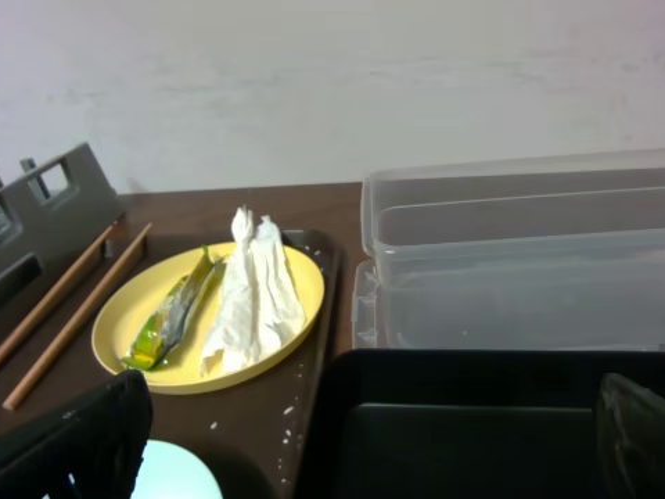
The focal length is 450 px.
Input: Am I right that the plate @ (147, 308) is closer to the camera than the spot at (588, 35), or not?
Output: yep
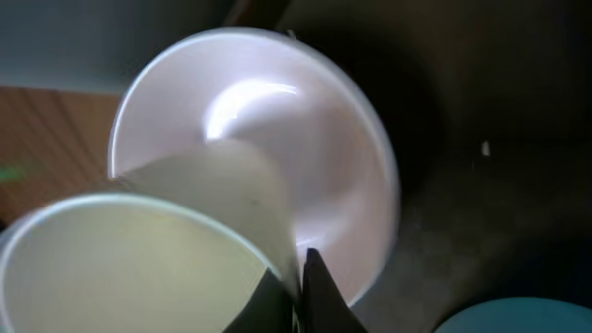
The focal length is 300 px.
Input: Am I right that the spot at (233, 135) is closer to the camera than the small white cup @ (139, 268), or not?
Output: nope
